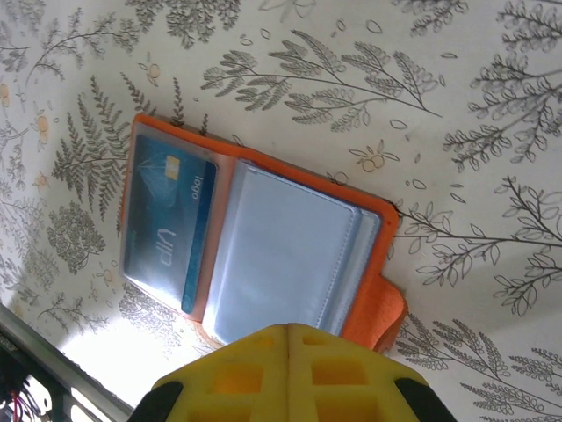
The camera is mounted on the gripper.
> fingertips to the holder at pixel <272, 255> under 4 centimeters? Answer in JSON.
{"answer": false}
